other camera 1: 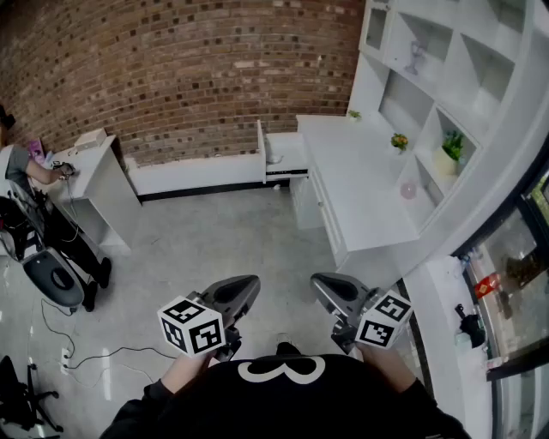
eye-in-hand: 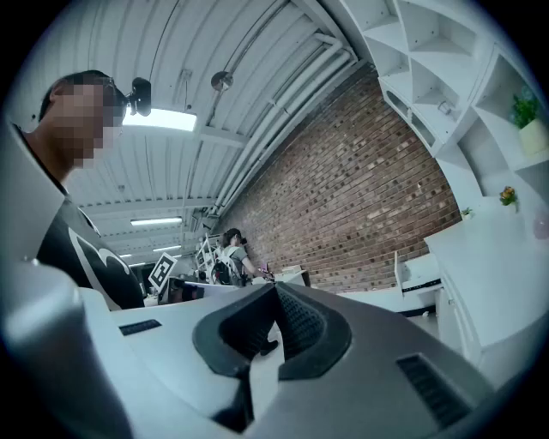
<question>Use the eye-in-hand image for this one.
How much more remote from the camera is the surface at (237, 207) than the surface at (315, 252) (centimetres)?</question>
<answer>140 centimetres</answer>
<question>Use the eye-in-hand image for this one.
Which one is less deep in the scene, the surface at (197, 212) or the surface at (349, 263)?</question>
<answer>The surface at (349, 263)</answer>
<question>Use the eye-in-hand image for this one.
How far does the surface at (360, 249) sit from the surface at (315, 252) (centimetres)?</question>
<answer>55 centimetres</answer>
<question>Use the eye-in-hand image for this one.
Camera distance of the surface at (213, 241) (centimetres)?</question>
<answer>279 centimetres</answer>
